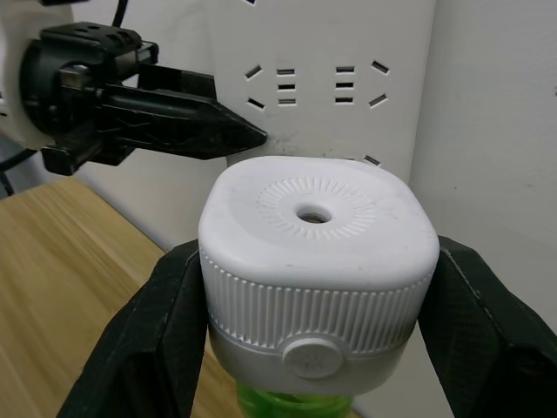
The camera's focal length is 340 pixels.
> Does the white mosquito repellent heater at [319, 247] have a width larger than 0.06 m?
No
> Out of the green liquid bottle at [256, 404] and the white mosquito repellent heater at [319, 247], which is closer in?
The white mosquito repellent heater
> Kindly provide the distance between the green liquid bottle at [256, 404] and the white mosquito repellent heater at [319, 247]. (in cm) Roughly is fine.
6 cm
